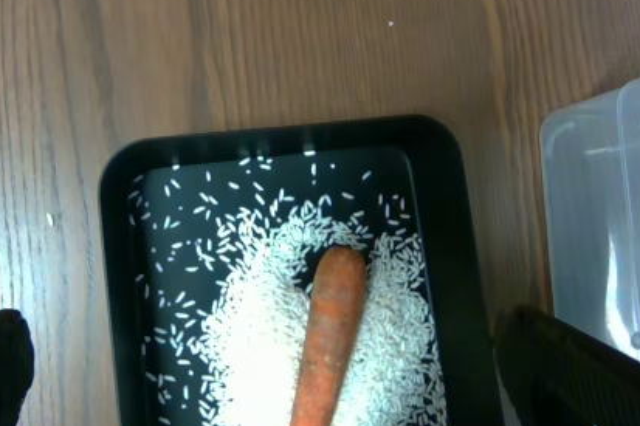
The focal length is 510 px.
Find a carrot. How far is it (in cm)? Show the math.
Position in the image: (341, 271)
Opposite edges: (305, 338), (352, 346)
Span in the image = sqrt((352 - 305)**2 + (346 - 338)**2) = 48 px
Real span ~ 2.6 cm
Distance from the camera = focal length * real span / span in the image = 510 * 2.6 / 48 = 27.6 cm
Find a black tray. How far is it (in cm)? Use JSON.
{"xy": [409, 143], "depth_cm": 29.4}
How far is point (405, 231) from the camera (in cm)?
29.7
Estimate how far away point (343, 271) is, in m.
0.264
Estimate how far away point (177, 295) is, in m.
0.270
